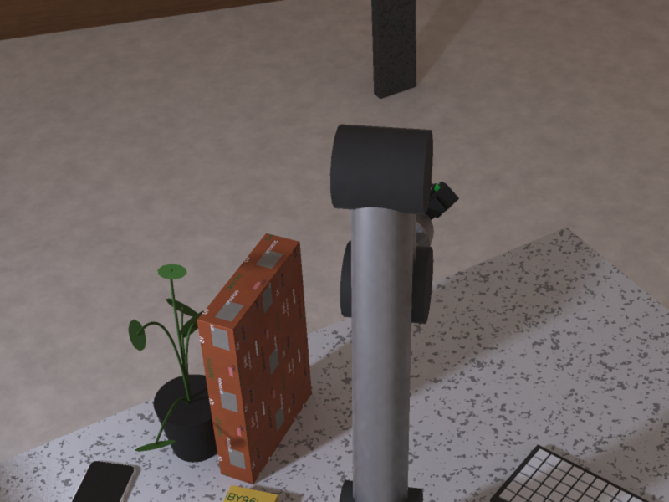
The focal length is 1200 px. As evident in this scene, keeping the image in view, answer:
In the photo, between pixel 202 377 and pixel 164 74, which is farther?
pixel 164 74

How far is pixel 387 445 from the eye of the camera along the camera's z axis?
4.755ft

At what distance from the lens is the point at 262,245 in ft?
5.631

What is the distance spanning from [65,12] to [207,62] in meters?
0.607

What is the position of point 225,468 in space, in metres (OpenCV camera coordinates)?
(-0.161, 0.321, 1.775)

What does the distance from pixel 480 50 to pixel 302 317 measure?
2.577 meters

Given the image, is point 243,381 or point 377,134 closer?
point 377,134

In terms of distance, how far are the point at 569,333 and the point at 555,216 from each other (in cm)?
146.7

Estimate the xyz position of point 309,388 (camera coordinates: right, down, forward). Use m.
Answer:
(-0.039, 0.217, 1.898)

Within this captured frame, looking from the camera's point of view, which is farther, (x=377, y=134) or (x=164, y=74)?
(x=164, y=74)

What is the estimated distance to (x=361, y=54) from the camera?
419.8cm

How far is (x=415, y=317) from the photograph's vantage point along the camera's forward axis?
55.58 inches

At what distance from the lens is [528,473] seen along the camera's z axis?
1742mm

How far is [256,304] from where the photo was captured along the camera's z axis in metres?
1.629

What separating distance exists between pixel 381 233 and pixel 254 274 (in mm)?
397

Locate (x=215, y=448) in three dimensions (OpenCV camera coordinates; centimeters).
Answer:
(-18.0, 29.8, 181.1)

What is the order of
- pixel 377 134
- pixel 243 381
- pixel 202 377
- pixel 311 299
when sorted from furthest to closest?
1. pixel 311 299
2. pixel 202 377
3. pixel 243 381
4. pixel 377 134

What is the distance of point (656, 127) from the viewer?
12.325 ft

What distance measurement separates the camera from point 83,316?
3.174 m

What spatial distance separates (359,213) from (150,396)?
173.5 centimetres

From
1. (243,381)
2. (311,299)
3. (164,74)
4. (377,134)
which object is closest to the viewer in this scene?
(377,134)

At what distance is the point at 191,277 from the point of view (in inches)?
129.19

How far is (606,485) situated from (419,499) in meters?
0.347
